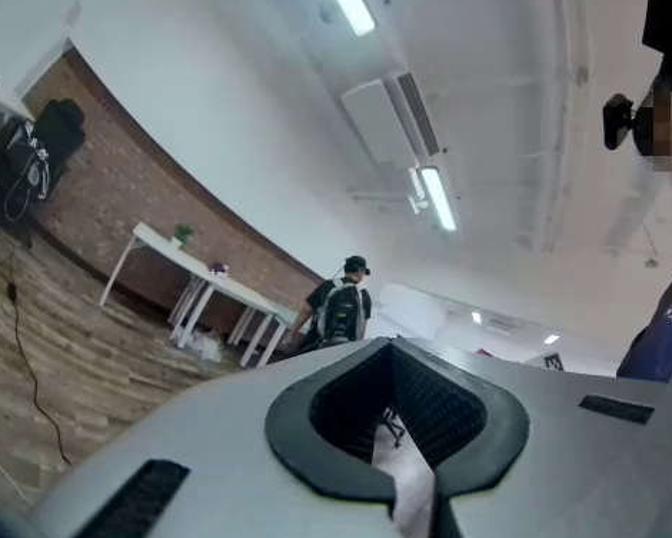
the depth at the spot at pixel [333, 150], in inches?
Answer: It's roughly 121.0 in from the lens.
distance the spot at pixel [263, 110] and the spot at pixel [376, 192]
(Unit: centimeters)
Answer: Approximately 191.2 cm.
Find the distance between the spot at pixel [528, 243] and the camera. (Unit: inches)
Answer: It's about 114.3 in away.
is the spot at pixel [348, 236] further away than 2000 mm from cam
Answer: yes
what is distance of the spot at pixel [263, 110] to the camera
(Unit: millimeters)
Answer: Roughly 2242 mm from the viewpoint.
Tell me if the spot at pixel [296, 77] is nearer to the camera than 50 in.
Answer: no
